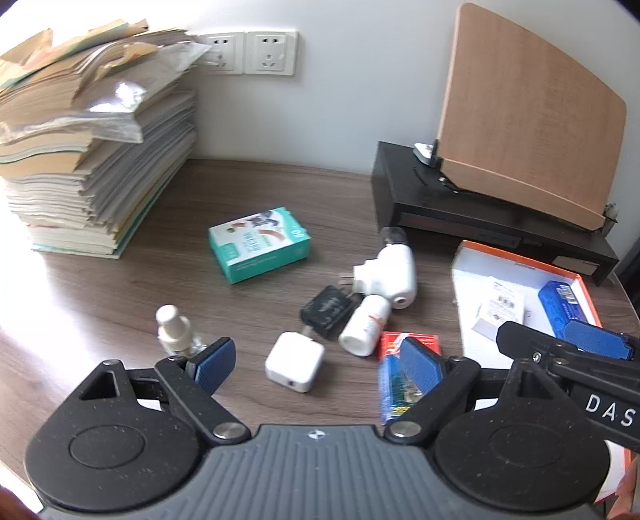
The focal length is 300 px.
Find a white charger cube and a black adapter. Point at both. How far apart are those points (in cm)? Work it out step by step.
White charger cube: pixel (294, 361), depth ~ 24.1 cm
Black adapter: pixel (325, 310), depth ~ 28.8 cm
Offset in the image plane ~ 4.6 cm
Depth offset = 28.8 - 24.1 = 4.7 cm
Total distance = sqrt(offset in the image plane**2 + depth offset**2) = sqrt(4.6**2 + 4.7**2) = 6.6 cm
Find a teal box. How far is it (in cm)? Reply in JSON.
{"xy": [260, 243], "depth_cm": 32.6}
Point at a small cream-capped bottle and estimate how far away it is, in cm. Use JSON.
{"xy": [173, 330], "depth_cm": 20.5}
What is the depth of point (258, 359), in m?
0.27
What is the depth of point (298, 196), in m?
0.45
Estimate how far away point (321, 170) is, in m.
0.52
